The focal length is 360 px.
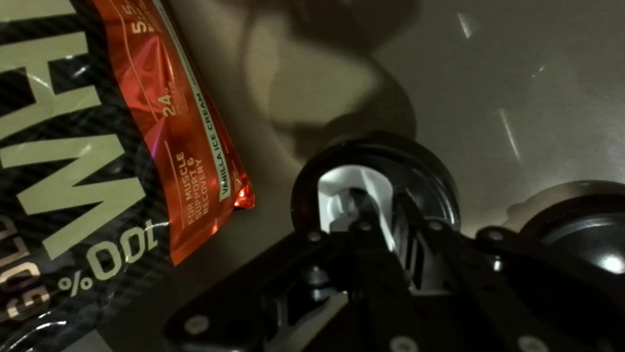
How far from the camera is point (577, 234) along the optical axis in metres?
0.213

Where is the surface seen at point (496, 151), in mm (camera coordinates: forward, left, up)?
(231, -118, 16)

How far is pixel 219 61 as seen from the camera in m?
0.278

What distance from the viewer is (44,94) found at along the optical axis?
0.177m

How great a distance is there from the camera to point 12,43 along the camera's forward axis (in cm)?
15.9

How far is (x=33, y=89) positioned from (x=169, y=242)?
0.363 feet

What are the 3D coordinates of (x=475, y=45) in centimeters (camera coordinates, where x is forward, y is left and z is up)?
(21.0, -9.5, 7.6)

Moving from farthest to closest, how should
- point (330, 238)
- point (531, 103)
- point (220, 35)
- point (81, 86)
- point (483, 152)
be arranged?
point (220, 35)
point (483, 152)
point (531, 103)
point (81, 86)
point (330, 238)

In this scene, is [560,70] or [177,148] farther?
[177,148]

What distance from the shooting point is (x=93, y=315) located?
191 millimetres

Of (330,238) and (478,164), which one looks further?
(478,164)

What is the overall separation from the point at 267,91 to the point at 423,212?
0.156 metres

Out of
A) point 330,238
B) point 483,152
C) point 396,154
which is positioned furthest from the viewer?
point 483,152

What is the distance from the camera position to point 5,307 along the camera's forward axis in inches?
6.57

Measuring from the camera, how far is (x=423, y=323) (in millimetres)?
85

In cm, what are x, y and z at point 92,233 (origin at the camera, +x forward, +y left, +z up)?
(19.4, 11.7, -3.0)

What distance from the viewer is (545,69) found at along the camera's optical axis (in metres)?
0.203

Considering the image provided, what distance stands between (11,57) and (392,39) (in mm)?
196

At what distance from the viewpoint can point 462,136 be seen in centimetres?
23.5

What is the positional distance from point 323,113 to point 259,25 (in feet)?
0.247

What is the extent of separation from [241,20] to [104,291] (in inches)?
7.59

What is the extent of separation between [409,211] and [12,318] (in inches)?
7.26

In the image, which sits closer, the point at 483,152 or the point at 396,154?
the point at 396,154
